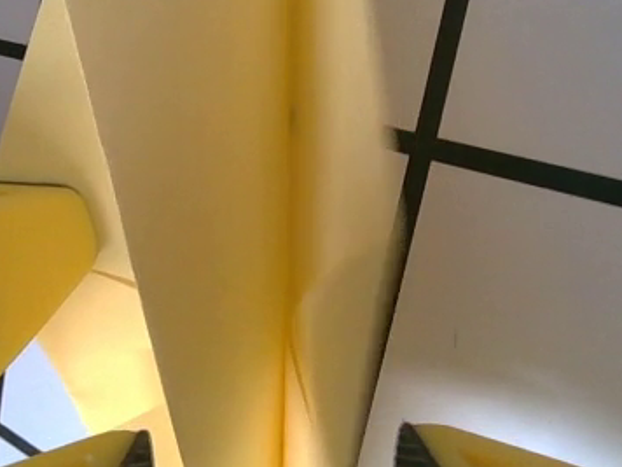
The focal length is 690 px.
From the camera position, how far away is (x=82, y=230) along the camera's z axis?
0.128 m

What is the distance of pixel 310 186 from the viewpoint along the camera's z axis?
129 mm

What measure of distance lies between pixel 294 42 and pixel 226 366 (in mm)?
59

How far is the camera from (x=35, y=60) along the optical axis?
0.398 feet

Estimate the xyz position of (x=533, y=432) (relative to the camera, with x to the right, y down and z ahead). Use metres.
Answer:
(0.036, 0.032, 0.115)

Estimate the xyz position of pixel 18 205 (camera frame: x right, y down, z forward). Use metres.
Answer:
(-0.050, -0.005, 0.114)

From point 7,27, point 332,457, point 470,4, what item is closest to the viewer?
point 470,4

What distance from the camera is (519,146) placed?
111 mm

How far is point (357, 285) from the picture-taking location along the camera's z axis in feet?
0.415

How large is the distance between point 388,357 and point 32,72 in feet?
0.271

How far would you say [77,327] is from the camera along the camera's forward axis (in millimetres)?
140

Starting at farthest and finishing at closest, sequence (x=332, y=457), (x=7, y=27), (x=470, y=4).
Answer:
(x=7, y=27), (x=332, y=457), (x=470, y=4)

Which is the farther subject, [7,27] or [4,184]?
[7,27]

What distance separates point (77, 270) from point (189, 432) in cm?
3.8

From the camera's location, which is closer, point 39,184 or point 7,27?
point 39,184

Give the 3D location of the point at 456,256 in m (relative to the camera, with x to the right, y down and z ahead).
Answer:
(0.024, 0.004, 0.118)

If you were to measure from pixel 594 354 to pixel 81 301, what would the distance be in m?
0.095

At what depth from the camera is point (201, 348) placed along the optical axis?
0.374ft

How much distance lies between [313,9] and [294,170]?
0.030 m

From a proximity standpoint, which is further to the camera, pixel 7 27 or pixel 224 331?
pixel 7 27

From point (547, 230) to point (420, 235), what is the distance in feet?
0.068

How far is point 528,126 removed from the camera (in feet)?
0.360

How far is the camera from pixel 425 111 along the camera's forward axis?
11.7 centimetres
